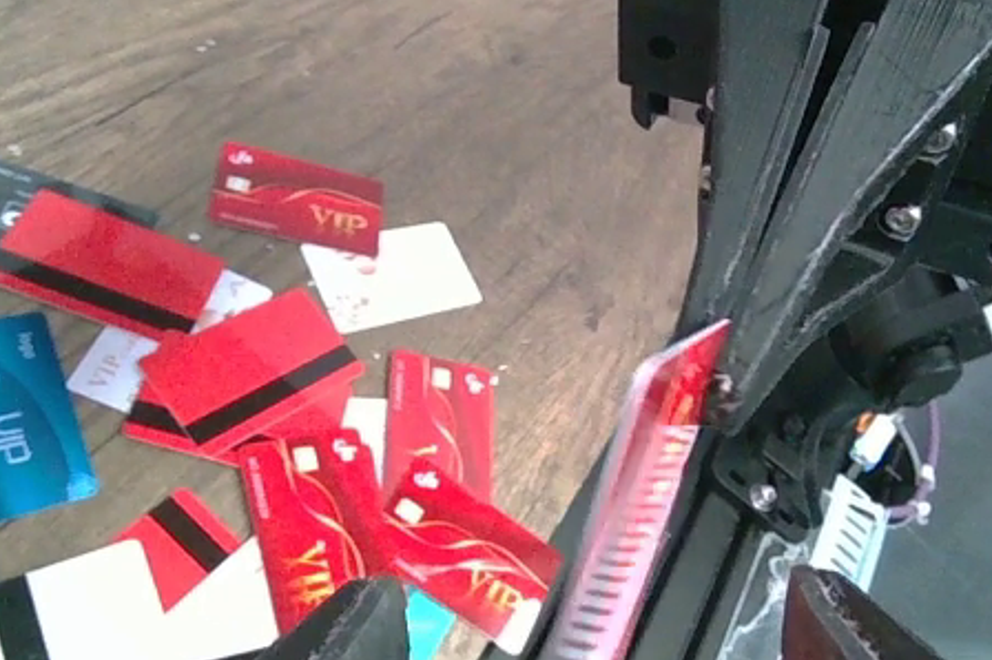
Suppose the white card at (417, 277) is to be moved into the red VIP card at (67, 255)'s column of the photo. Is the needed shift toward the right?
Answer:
No
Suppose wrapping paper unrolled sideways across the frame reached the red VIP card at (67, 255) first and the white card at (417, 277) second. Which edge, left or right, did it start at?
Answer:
Left
